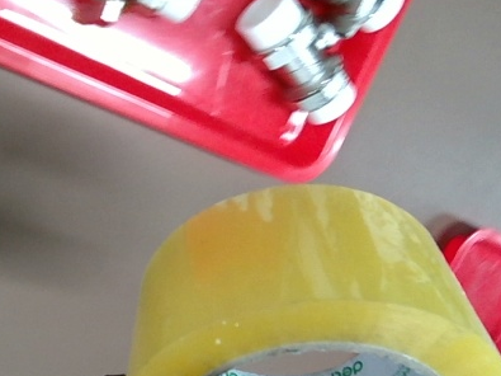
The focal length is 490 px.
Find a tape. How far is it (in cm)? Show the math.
Pixel: (306, 275)
Opposite edges: (134, 332), (495, 348)
Size in pixels = sqrt((495 - 134)**2 + (348 - 332)**2) = 361 px
Physical size ~ 8.9 cm
Distance = focal length * physical size / size in pixels = 490 * 8.9 / 361 = 12.1 cm
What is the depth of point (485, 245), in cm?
59.9
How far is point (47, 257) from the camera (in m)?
0.370
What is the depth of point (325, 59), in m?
0.365
